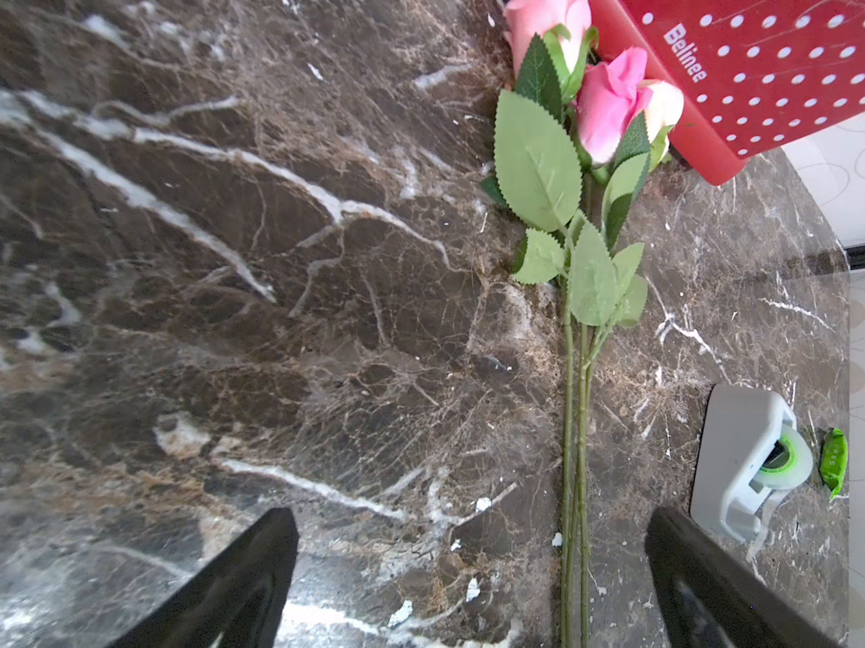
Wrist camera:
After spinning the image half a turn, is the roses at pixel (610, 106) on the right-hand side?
No.

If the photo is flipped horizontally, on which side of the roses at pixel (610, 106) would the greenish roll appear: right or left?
Left.

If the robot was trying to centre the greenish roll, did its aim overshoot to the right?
No.

